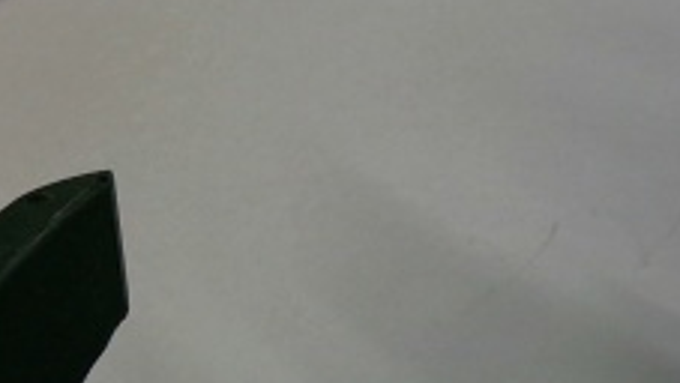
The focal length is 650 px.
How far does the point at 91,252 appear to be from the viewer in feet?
0.28

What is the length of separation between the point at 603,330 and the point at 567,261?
16 mm

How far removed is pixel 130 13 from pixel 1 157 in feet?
0.21

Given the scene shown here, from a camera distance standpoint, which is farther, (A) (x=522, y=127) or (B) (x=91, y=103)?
(B) (x=91, y=103)

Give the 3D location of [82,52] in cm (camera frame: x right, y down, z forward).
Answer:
(-8.5, -4.7, 21.7)

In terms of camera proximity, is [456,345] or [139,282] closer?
[456,345]

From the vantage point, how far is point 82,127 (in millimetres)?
197

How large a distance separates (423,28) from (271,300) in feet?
0.28

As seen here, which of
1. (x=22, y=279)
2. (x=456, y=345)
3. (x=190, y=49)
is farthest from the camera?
(x=190, y=49)

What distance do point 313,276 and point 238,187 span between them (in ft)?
0.11

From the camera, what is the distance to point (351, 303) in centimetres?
14.2

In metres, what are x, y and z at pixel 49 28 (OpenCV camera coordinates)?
(-0.102, -0.058, 0.231)

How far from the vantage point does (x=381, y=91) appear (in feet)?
0.56

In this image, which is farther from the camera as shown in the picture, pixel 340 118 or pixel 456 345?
pixel 340 118

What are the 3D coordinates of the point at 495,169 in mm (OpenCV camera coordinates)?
(36, -5, 149)

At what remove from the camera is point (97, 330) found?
8.6 centimetres

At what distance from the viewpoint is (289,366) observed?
0.454 feet

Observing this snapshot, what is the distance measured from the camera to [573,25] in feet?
0.54

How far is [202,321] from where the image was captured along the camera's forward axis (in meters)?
0.15

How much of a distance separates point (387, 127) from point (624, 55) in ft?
0.20

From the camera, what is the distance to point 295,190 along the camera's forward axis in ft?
0.53

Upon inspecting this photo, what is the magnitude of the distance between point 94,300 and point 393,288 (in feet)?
0.23

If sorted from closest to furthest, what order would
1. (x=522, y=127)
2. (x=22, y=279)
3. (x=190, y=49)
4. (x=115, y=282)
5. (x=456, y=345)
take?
(x=22, y=279)
(x=115, y=282)
(x=456, y=345)
(x=522, y=127)
(x=190, y=49)
